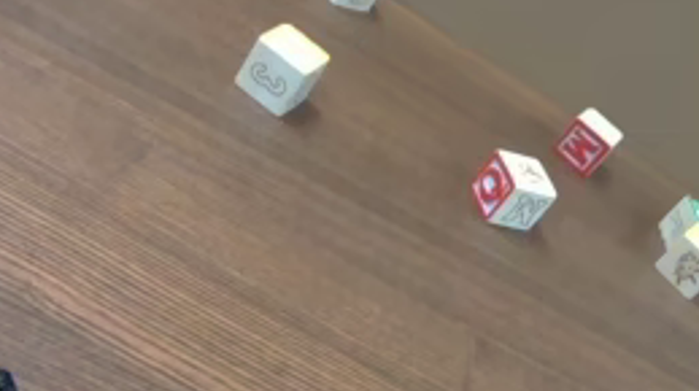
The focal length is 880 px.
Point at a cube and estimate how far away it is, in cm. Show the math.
Location: (284, 63)
Endpoints: (257, 101), (306, 36)
Apparent size = sqrt((306 - 257)^2 + (101 - 36)^2) = 81 px
Actual size: about 4.0 cm
Distance from the camera = focal length * actual size / apparent size = 880 * 4.0 / 81 = 43.5 cm
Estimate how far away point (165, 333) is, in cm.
29.6
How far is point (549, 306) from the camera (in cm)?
44.0
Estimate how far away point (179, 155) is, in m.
0.370
